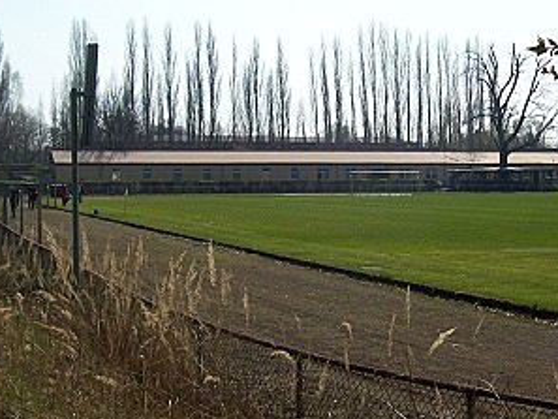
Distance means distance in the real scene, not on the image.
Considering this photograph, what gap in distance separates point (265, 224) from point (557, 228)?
12.0m

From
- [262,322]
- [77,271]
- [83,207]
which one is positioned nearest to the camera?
[77,271]

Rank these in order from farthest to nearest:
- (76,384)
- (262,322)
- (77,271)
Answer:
(262,322) → (77,271) → (76,384)

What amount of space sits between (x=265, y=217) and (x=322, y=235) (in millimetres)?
14914

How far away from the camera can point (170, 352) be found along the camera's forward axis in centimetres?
964

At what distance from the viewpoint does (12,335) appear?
11.3 m

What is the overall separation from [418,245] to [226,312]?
61.7 ft

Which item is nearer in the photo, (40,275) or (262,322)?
(40,275)

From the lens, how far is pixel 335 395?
918 cm

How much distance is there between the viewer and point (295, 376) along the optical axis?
908cm

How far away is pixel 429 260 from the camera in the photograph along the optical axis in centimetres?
2961

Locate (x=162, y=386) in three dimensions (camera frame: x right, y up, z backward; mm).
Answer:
(-960, -1457, -9698)

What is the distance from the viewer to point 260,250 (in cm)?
3246

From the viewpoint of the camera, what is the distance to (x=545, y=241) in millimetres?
36685

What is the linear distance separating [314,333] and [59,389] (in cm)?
761

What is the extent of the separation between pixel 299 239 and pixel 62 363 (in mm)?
27979

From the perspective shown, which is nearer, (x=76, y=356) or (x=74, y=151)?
(x=76, y=356)

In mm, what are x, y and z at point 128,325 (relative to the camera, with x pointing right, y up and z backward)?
(-1348, -1043, -10523)

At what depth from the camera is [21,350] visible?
35.9 ft

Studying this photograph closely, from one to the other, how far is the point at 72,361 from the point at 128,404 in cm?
147

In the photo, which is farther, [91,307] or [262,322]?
[262,322]

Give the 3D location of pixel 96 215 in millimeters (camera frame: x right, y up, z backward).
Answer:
(-8997, -263, -57668)

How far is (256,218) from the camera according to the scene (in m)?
53.4
